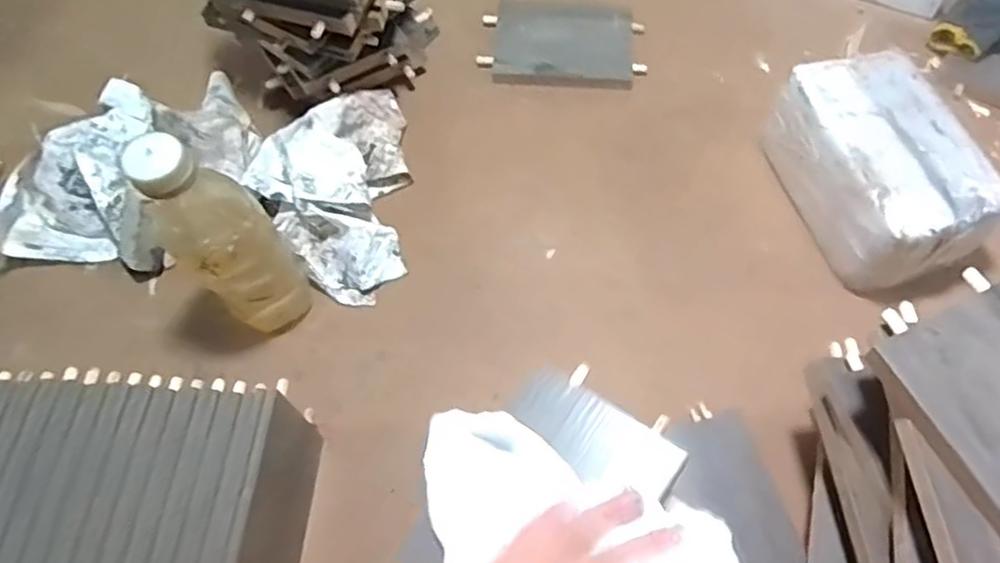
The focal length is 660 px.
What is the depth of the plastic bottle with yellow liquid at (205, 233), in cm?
51.1
